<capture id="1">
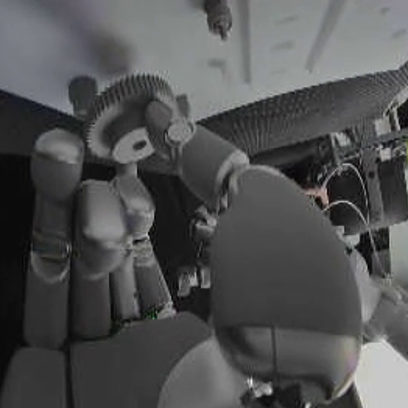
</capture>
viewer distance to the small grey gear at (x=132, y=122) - 10.8 cm
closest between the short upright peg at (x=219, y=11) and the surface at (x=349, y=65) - the short upright peg at (x=219, y=11)
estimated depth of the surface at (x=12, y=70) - 8.3 cm
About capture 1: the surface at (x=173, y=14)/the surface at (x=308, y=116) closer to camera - the surface at (x=173, y=14)
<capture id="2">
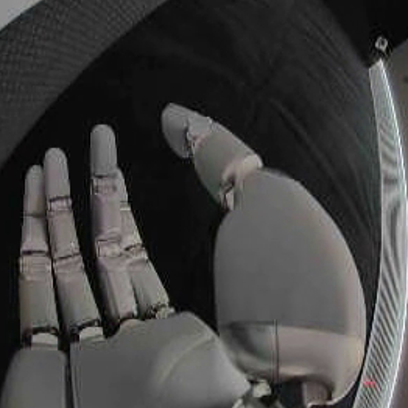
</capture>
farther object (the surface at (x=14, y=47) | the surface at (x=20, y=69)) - the surface at (x=20, y=69)
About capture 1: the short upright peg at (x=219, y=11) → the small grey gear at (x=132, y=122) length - 6.7 cm
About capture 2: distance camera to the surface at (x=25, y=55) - 13.1 cm
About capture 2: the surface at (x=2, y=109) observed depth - 13.9 cm
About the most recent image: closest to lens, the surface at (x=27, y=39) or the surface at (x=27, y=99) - the surface at (x=27, y=39)
